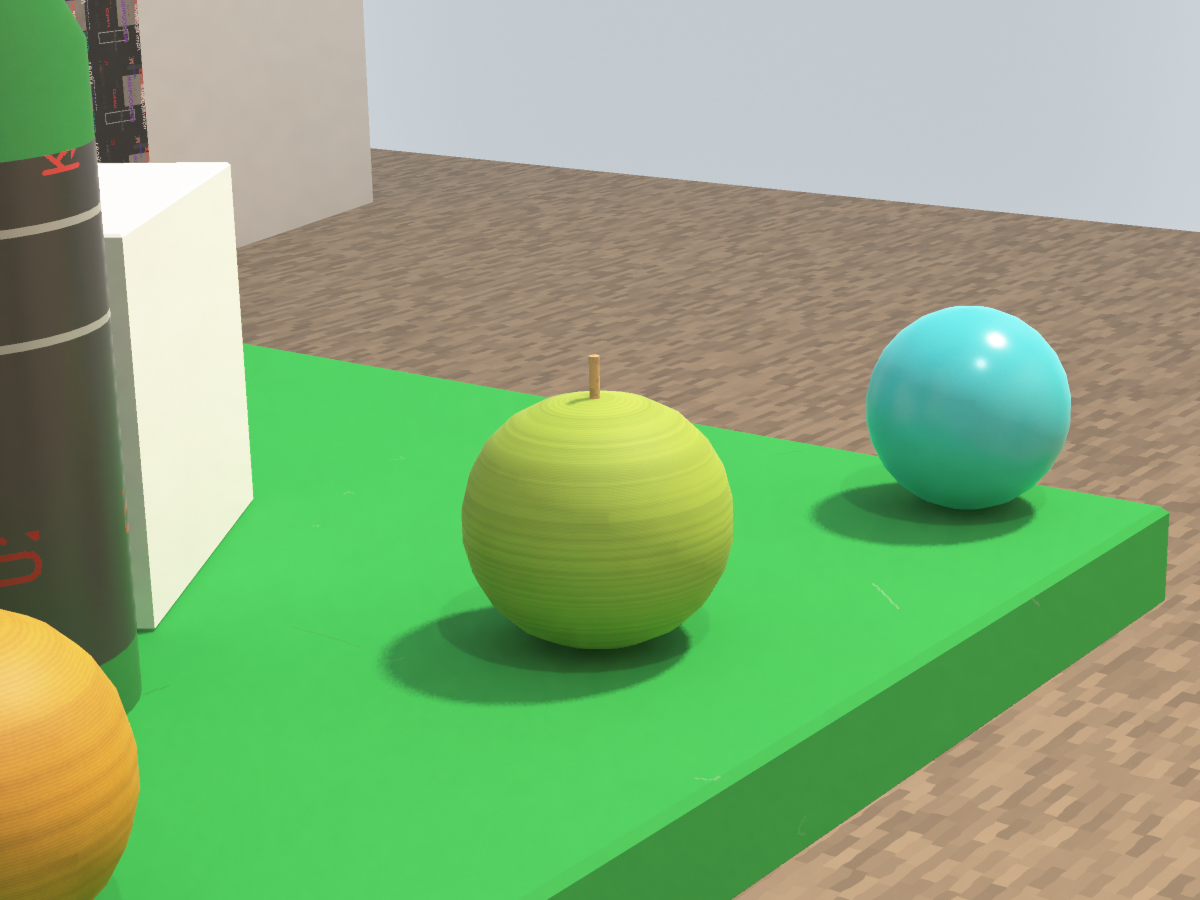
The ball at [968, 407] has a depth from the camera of 0.605 meters.
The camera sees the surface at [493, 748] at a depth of 0.485 meters.
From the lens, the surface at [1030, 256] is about 4.772 meters away.
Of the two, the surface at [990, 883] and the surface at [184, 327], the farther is the surface at [990, 883].
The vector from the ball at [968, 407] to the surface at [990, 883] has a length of 1.541 meters.
